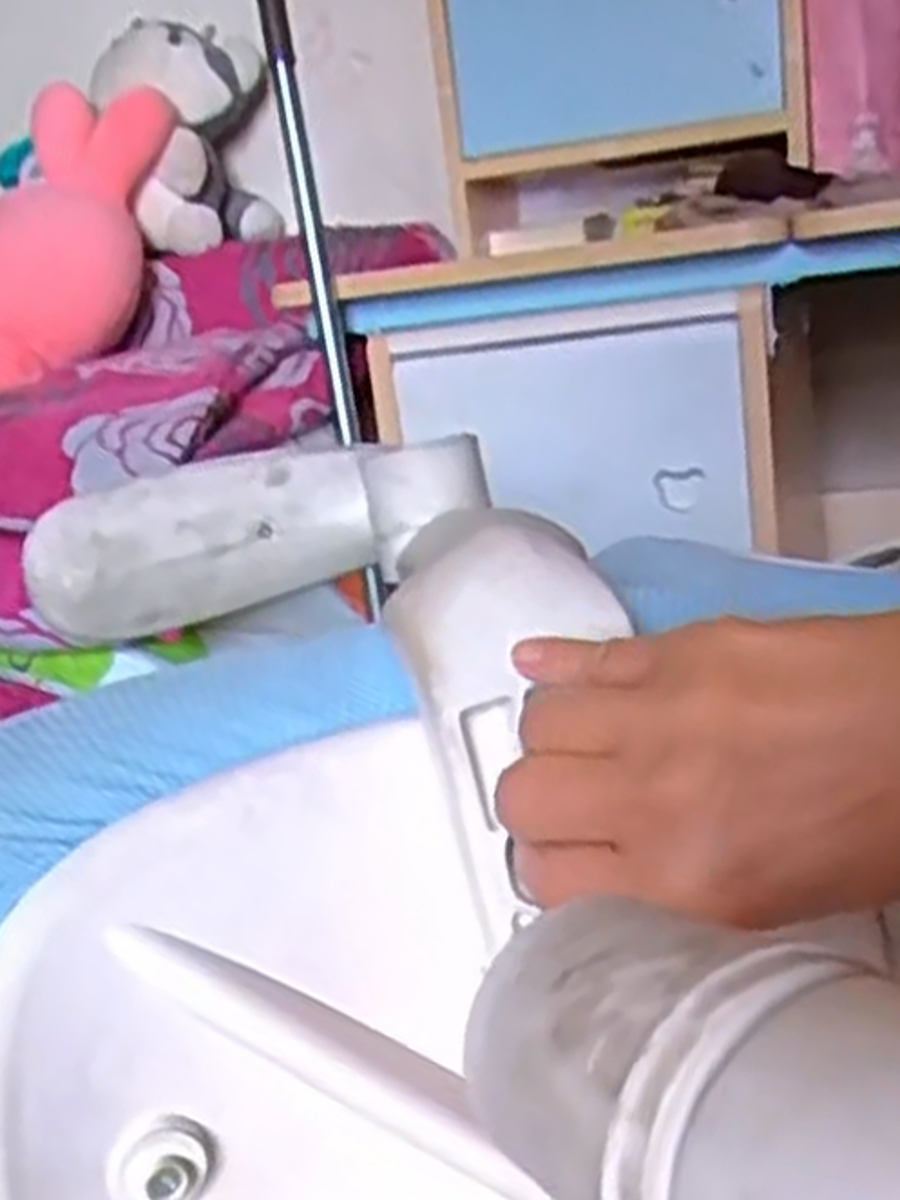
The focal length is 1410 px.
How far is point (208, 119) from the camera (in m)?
1.60
